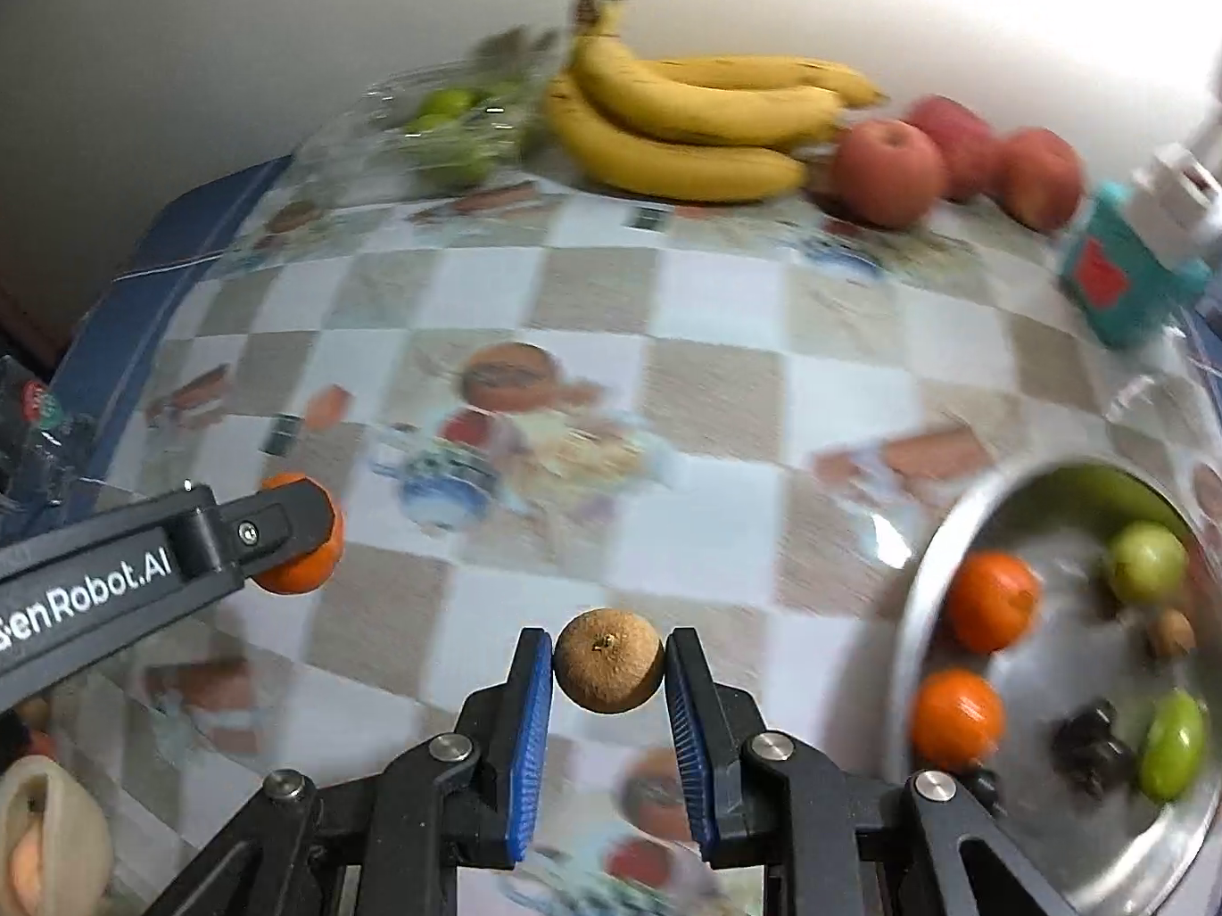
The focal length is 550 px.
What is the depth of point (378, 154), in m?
0.302
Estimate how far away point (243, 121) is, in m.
0.380
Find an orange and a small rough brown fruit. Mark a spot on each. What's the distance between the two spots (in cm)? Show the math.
Orange: at (959, 714), depth ≈ 15.3 cm
Small rough brown fruit: at (606, 649), depth ≈ 11.5 cm
Gap in the image plane ≈ 13.2 cm
Depth gap = 15.3 − 11.5 = 3.8 cm
Straight-line distance = √(gap in the image plane² + depth gap²) = √(13.2² + 3.8²) = 13.7 cm
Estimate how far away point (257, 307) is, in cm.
31.2
